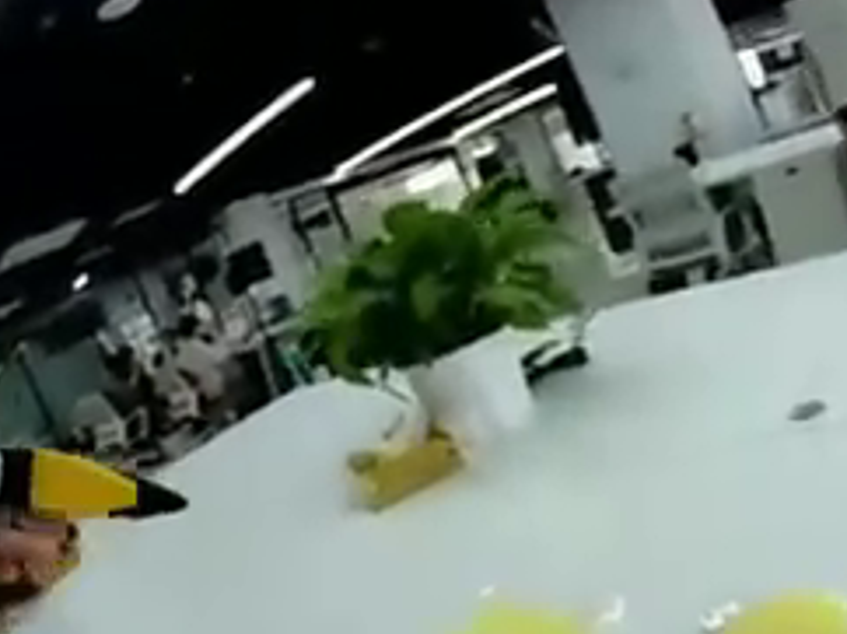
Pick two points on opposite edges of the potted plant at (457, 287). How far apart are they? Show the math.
Actual size: about 30.2 cm
Edge pixels: (409, 376), (517, 179)
Size in the image = sqrt((517 - 409)^2 + (376 - 179)^2) = 225 px
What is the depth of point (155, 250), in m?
5.69
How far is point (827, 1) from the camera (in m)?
2.12
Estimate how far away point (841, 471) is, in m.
0.53
